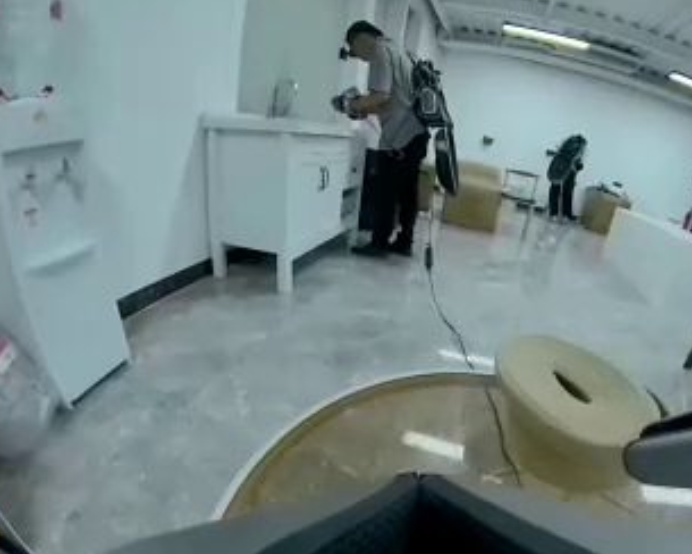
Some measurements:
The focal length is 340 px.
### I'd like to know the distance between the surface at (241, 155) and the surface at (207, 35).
The distance is about 59.6 centimeters.

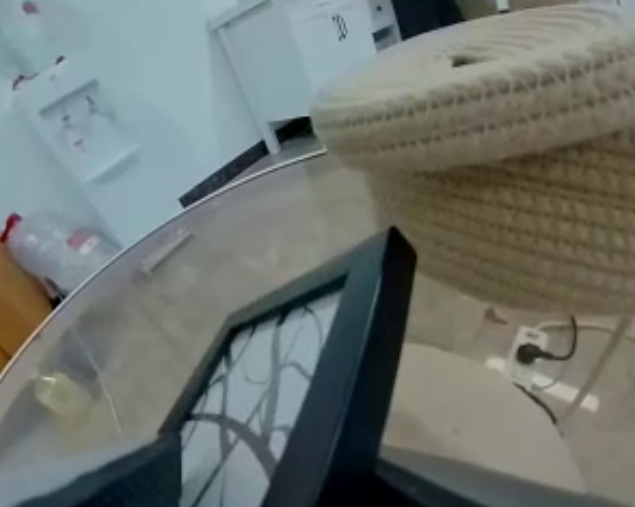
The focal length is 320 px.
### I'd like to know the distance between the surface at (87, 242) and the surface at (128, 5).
The distance is about 110.4 centimeters.

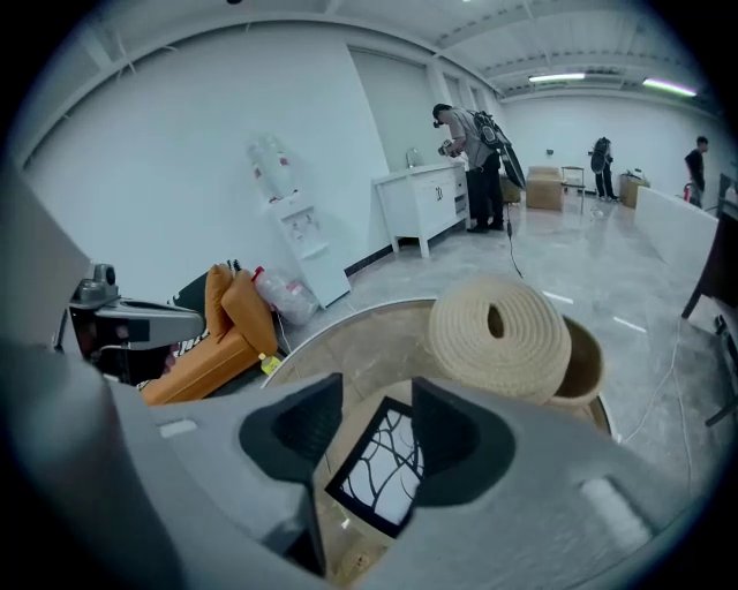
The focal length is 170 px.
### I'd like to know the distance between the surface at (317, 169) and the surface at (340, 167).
The distance is about 22.1 centimeters.

